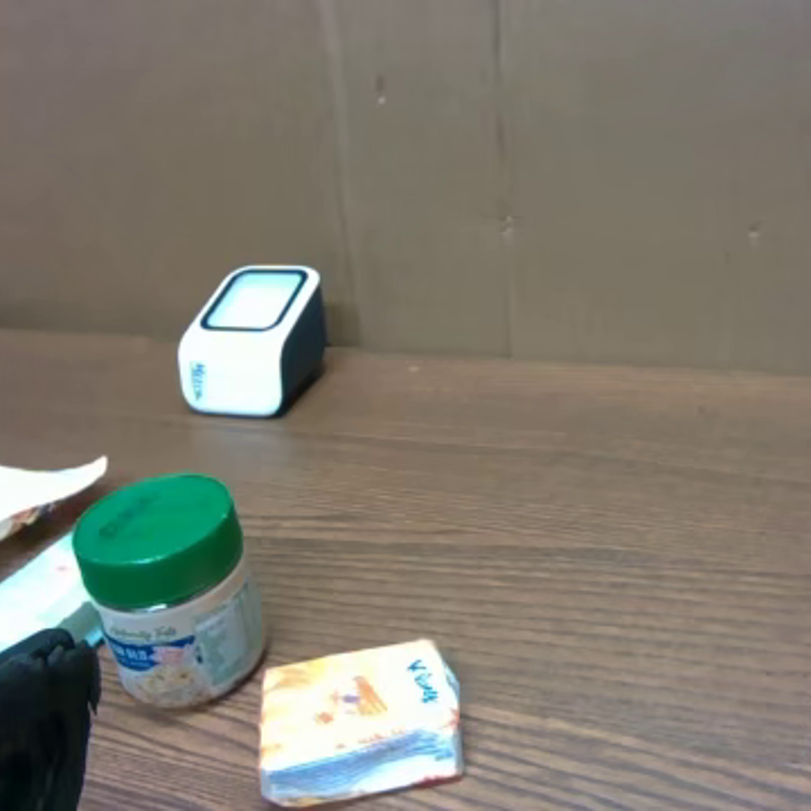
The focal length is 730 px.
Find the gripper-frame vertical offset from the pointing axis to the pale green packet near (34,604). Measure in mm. down: 166 millimetres
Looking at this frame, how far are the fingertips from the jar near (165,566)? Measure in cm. around 22.9 centimetres
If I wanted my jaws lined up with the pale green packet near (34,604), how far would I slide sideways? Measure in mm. left: 215 millimetres
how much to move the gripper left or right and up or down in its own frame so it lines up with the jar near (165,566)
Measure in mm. left: 122 millimetres, down: 107 millimetres
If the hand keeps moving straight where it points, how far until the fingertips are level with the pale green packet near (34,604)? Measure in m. around 0.208 metres
